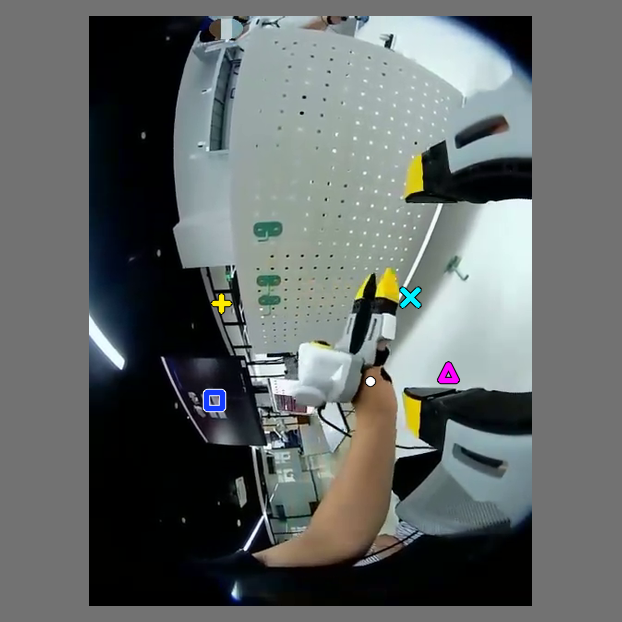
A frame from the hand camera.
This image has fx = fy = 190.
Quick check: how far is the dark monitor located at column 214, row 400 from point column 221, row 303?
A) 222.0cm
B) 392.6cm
B
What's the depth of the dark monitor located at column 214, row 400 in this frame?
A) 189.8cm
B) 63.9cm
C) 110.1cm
B
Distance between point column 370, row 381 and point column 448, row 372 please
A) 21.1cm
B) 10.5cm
A
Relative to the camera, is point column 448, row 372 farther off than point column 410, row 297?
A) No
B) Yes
A
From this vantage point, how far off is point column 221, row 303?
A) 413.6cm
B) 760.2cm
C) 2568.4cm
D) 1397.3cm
A
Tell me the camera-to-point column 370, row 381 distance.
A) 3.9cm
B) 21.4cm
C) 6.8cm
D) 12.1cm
B
